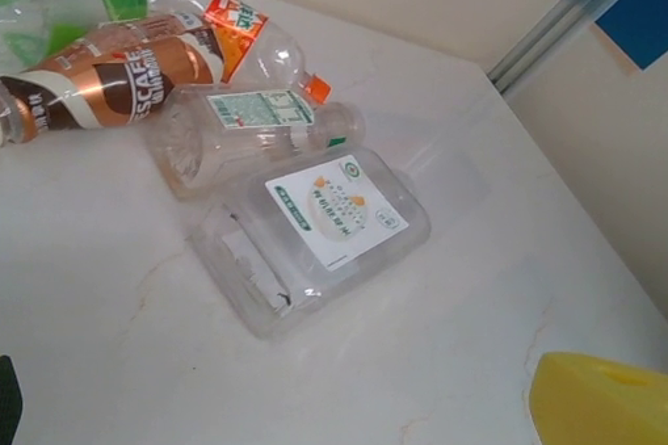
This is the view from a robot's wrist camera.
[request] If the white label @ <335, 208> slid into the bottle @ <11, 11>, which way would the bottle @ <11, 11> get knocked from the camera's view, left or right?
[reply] left
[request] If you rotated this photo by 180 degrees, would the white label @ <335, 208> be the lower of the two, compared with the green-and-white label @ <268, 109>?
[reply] no
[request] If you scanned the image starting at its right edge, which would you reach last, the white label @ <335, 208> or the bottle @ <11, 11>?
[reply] the bottle
